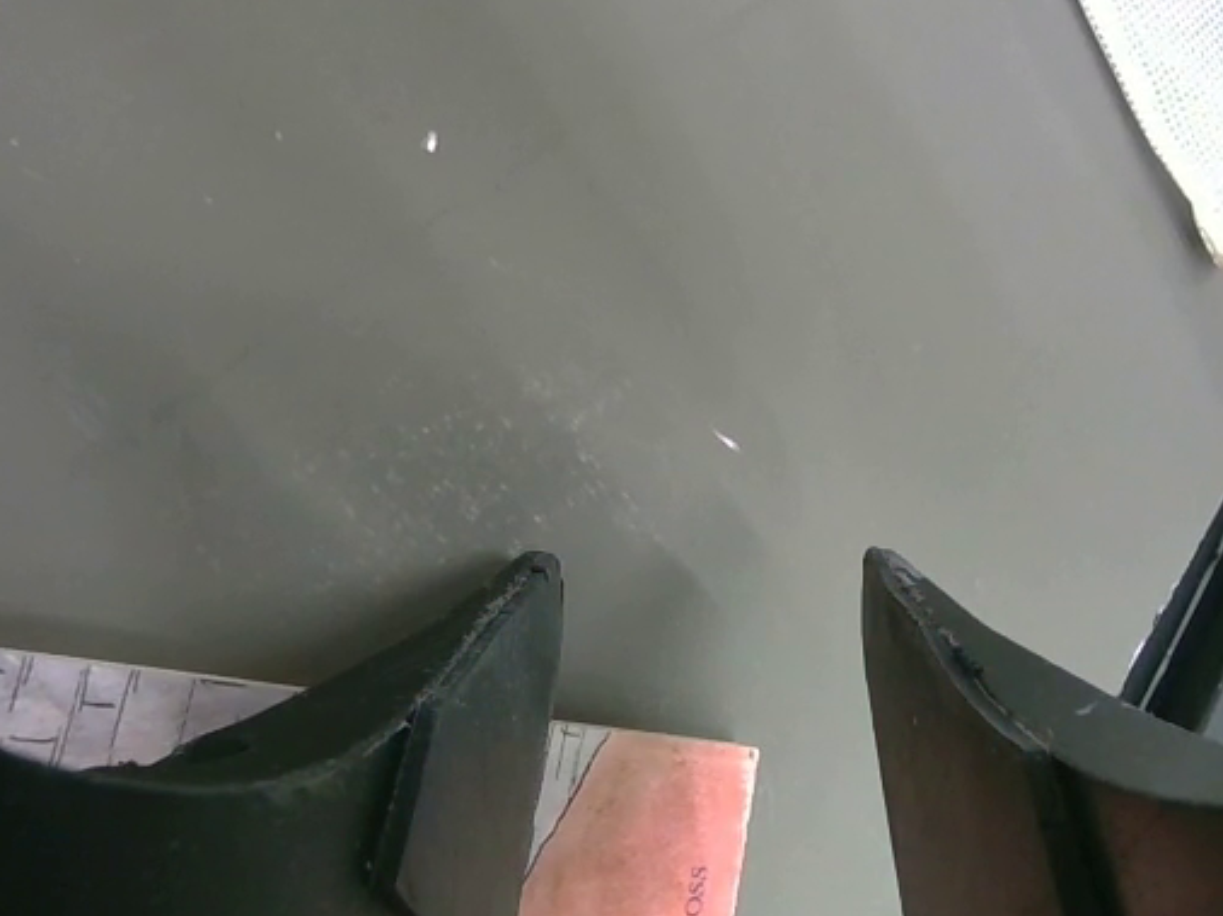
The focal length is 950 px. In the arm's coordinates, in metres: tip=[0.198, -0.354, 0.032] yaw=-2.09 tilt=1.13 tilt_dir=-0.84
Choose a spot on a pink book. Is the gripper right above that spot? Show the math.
Pink book: at (639, 864)
Going straight down, the gripper lands at: (647, 577)
Error right in the picture ≈ -0.005 m
Error up in the picture ≈ -0.046 m
Picture right, in the arm's axes = (cos(yaw), sin(yaw)) = (cos(-2.09), sin(-2.09)) = (-0.496, -0.868)
Picture up, in the arm's axes = (-sin(yaw), cos(yaw)) = (0.868, -0.496)
Move = error right × picture right + error up × picture up = -0.005 × (-0.496, -0.868) + (-0.046) × (0.868, -0.496) = (-0.037, 0.027) m
Goal = tip + move = (0.198, -0.354) + (-0.037, 0.027) = (0.161, -0.327) m
Length of the move = √((-0.037)² + 0.027²) = 0.046 m
Lined up (within 0.02 m)? 0.046 ≥ 0.02, so no
